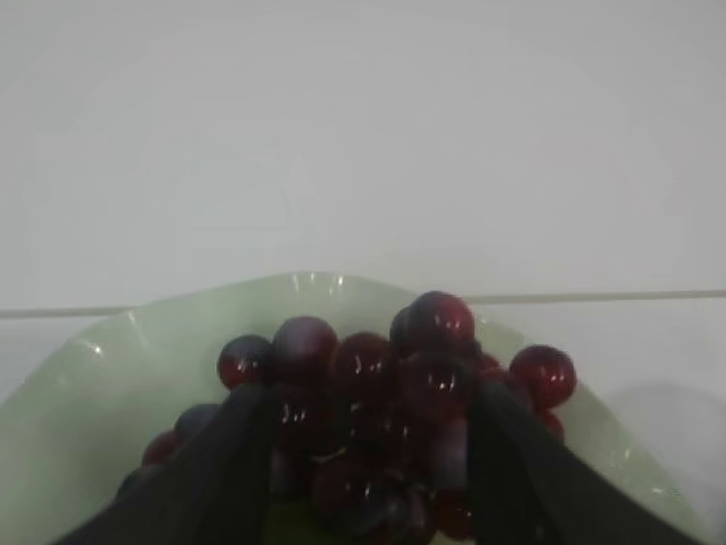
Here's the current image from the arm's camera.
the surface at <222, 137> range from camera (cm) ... 34
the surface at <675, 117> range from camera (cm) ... 40
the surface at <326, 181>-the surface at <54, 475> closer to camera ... surface at <54, 475>
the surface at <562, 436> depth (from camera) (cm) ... 18
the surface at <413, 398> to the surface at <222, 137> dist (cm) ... 22
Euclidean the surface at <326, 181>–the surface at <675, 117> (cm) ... 23
